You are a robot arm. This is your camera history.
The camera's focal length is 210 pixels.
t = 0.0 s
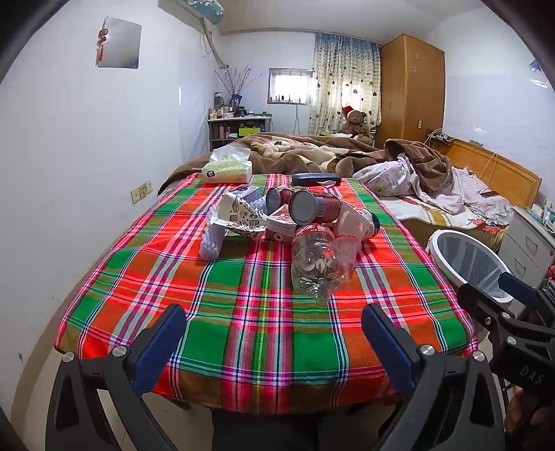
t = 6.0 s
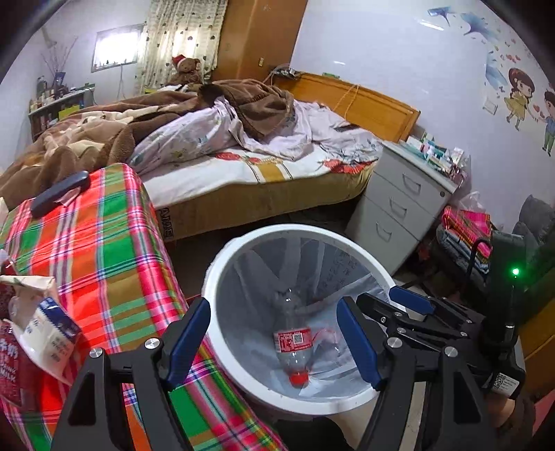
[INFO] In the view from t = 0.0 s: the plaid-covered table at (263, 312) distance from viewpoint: 8.8 inches
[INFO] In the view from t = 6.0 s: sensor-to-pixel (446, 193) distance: 25.2 inches
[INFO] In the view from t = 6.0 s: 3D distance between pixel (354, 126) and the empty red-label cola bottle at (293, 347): 48.1 inches
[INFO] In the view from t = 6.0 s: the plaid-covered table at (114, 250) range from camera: 8.2 inches
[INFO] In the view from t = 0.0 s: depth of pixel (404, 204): 31.0 inches
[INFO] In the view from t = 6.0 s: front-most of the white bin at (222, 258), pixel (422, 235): the white bin at (222, 258)
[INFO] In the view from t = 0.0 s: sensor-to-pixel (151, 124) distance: 47.5 inches
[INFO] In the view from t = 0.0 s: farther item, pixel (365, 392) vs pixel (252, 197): pixel (252, 197)
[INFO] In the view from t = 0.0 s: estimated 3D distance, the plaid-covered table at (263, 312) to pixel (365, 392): 5.5 inches
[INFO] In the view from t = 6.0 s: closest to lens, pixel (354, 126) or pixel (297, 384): pixel (297, 384)
